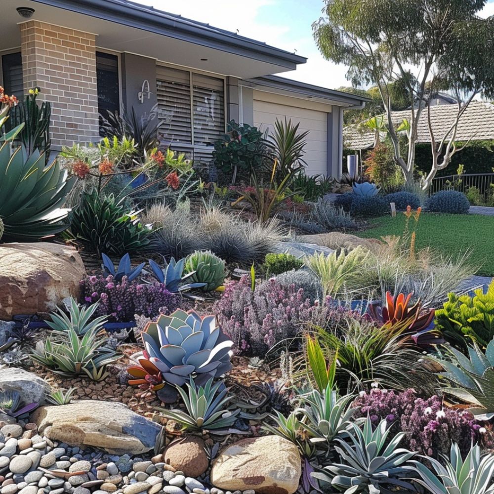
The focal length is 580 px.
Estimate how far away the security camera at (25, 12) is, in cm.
867.2
